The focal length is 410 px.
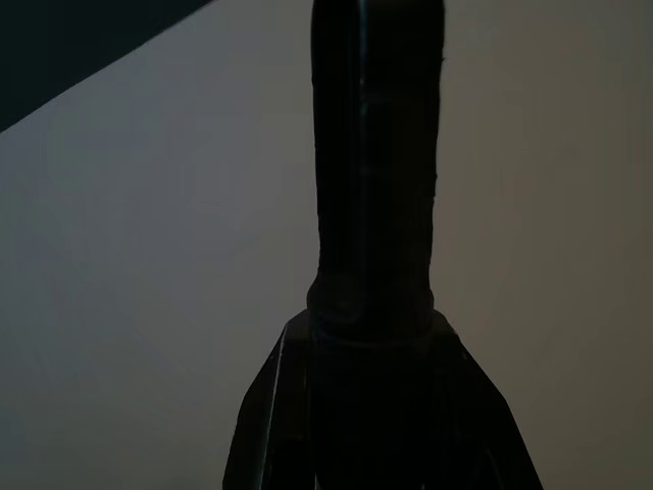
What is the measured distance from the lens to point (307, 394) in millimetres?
70

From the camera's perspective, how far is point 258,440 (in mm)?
63

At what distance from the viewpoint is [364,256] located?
0.062 m

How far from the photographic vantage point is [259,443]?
6.2 centimetres

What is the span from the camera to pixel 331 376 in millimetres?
71

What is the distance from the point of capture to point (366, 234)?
0.200 ft

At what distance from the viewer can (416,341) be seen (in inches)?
2.77

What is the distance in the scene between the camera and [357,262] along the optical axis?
62mm

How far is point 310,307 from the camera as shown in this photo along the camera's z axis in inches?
2.88
